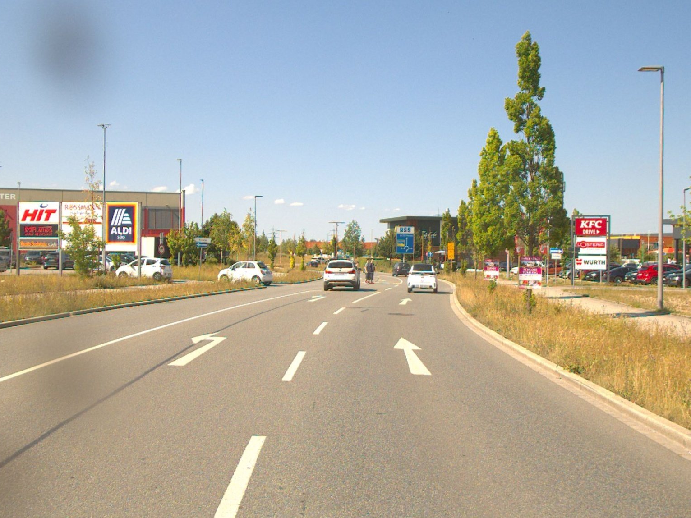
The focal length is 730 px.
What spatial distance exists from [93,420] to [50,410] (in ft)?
2.33

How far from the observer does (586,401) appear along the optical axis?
832 centimetres

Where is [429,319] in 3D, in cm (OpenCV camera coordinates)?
(224, 154, 1953)

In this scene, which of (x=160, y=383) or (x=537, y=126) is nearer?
(x=160, y=383)

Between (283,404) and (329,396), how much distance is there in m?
0.79

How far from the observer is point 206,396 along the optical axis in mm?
7941

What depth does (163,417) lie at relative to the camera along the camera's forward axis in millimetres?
6969

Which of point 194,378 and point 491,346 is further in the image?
point 491,346

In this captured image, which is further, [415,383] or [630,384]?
[415,383]

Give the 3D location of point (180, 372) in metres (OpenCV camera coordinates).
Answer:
(-2.19, 1.43, 9.62)

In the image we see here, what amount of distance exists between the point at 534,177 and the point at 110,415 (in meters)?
15.4

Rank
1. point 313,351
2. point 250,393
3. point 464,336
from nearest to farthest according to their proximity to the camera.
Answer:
point 250,393 < point 313,351 < point 464,336

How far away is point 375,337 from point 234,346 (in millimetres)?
3230

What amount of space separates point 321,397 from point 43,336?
878 centimetres

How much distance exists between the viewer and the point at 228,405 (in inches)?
295

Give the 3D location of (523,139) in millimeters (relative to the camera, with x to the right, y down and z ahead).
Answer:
(4836, -3097, 19863)

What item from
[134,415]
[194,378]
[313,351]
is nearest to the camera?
[134,415]

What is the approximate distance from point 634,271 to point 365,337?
50377mm

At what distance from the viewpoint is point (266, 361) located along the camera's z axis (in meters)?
10.8

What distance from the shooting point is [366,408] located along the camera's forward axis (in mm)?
7625

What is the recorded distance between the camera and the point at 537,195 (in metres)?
19.5

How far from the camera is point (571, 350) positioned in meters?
11.8

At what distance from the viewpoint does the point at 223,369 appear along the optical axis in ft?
32.9
